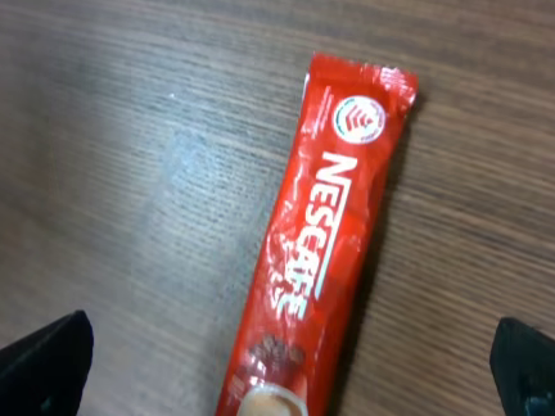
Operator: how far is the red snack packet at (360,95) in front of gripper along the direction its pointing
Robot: The along-axis distance from the fingertips to the red snack packet works out to 5.7 centimetres.
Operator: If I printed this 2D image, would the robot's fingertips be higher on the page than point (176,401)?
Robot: Yes.
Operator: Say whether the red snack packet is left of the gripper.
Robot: No
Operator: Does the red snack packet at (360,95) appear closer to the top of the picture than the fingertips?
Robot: Yes.
